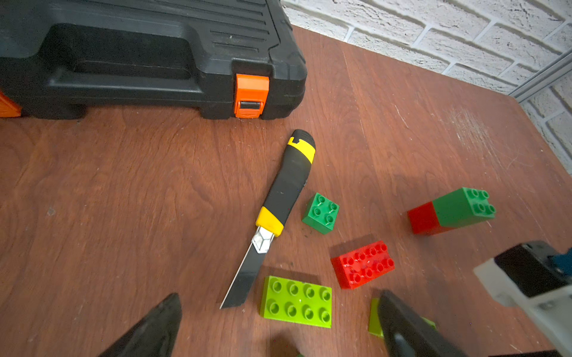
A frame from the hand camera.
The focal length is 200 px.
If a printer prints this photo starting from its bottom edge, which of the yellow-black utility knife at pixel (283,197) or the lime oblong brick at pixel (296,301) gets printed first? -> the lime oblong brick
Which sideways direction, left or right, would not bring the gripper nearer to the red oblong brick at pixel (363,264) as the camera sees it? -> left
